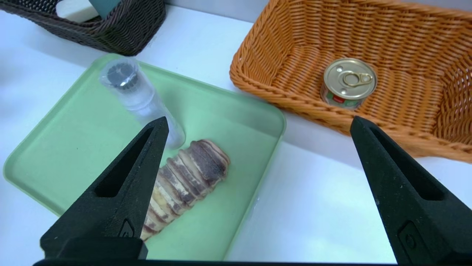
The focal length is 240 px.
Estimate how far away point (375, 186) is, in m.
0.095
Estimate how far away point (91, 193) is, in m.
0.071
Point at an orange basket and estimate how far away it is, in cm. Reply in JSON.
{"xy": [410, 38], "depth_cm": 31.7}
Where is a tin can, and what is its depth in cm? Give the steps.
Position in the image: (349, 78)
Edges: (323, 77), (374, 89)
Apparent size = √((374 - 323)² + (89 - 77)²) = 52 px
Physical size ≈ 6.5 cm
Depth = focal length · physical size / apparent size = 240 · 6.5 / 52 = 30.0 cm
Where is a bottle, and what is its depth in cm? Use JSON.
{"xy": [123, 78], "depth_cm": 22.4}
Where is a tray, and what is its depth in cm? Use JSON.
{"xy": [87, 128], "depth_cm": 39.3}
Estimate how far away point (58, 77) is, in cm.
46.4
